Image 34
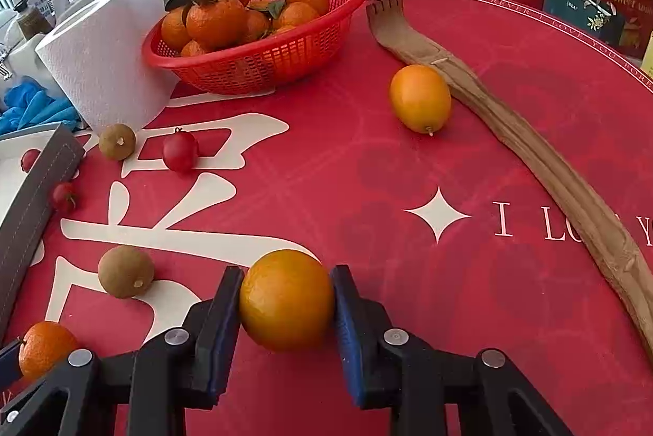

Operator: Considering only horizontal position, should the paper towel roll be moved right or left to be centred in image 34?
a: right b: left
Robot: a
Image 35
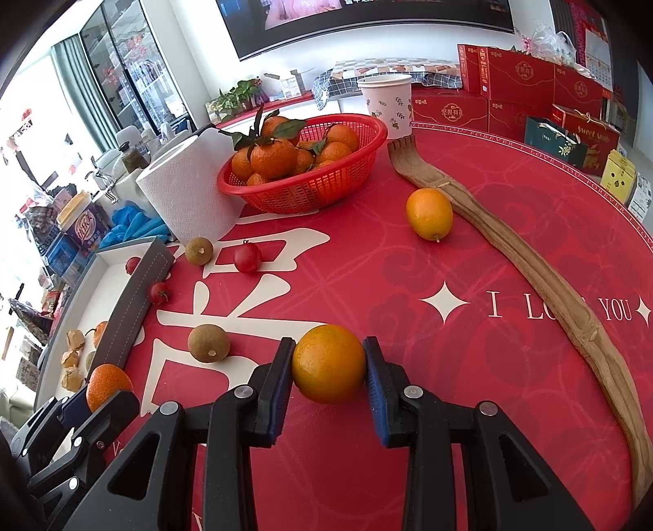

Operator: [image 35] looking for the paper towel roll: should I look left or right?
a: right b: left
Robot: b
